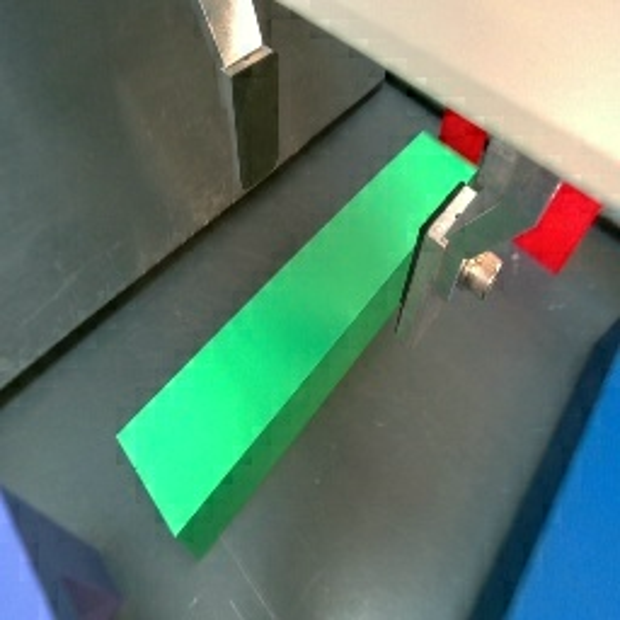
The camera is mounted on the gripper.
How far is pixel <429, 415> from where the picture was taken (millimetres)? It's 182 mm away.
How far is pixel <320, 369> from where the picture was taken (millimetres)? It's 158 mm away.
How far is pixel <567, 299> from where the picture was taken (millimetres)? It's 216 mm away.
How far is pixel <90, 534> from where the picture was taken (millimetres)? It's 154 mm away.
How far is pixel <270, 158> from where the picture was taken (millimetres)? It's 170 mm away.
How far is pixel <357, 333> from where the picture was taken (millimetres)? It's 174 mm away.
